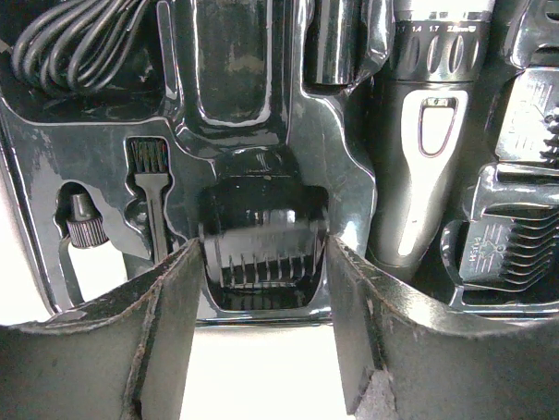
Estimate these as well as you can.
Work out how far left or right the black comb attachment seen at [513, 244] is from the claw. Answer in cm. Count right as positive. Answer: 11.4
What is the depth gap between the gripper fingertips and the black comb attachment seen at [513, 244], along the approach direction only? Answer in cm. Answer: 0.8
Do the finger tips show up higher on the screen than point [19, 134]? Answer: no
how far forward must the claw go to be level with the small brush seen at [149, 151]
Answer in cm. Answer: 2.1
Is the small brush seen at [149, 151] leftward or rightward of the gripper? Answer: left
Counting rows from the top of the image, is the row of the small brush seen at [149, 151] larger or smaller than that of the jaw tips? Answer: smaller
